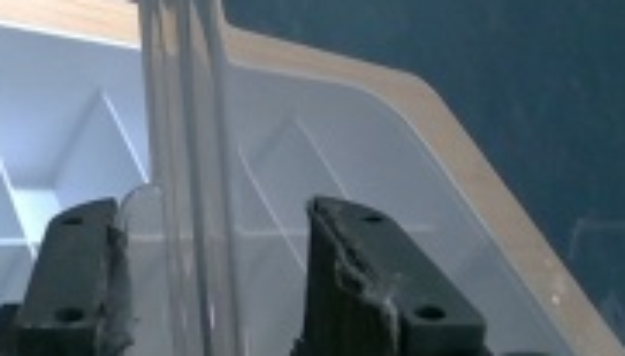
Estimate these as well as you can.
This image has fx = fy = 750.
Prompt: Could you check if pixel column 616, row 101 is closer to the camera than 10 cm? Yes or no?
Response: No

Prompt: Camera distance of pixel column 409, row 84? Measure in centimeters.
Response: Approximately 19.7 cm

Prompt: Tell me the distance from the camera to pixel column 364, row 53. Measure in centimeters.
Response: Approximately 18.6 cm

Prompt: Which lies at a shorter distance from the camera: pixel column 557, row 226 or pixel column 385, row 122?
Response: Pixel column 385, row 122

